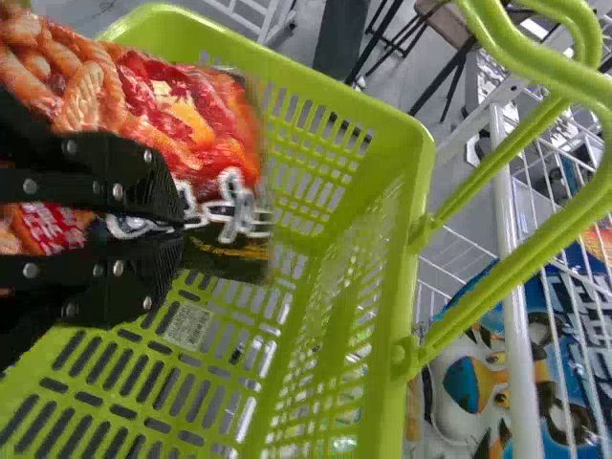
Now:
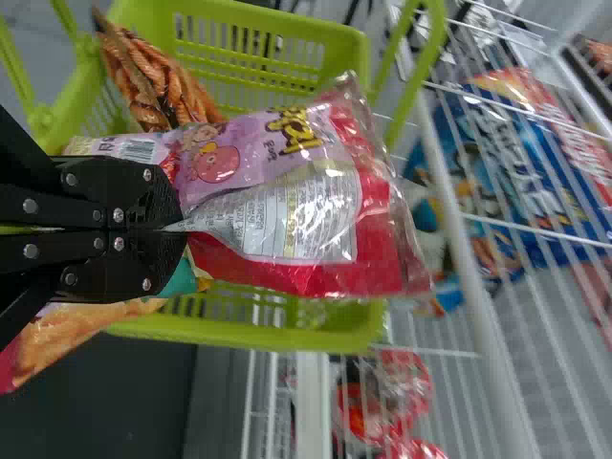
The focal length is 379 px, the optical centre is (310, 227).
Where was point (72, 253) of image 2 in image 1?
on the gripper
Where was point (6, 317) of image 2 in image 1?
on the gripper
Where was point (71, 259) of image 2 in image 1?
on the gripper
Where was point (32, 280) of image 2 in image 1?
on the gripper
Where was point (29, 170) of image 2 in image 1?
on the gripper
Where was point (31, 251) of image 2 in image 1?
on the gripper
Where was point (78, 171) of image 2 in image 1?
on the gripper
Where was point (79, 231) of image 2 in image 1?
on the gripper
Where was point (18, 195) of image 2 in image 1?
on the gripper
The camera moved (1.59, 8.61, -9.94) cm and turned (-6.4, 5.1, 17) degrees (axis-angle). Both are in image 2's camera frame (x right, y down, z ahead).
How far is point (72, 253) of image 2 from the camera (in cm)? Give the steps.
Match in image 1: it moves with the camera, so can't triangulate
Depth: about 10.7 cm
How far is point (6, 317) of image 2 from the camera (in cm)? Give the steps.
Match in image 1: it moves with the camera, so can't triangulate
Depth: about 9.1 cm
